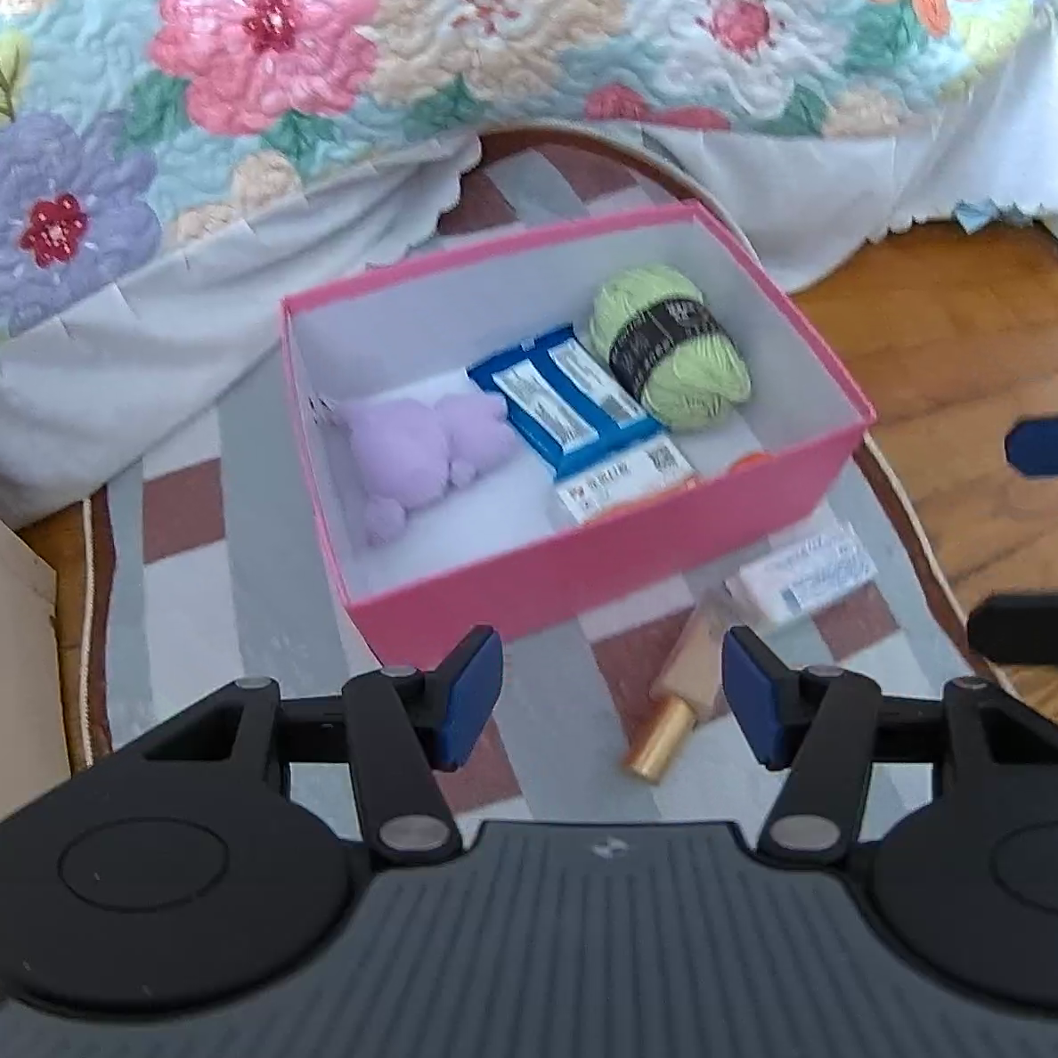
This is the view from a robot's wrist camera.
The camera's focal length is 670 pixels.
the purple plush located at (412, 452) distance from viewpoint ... 368 mm
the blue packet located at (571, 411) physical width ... 70 mm
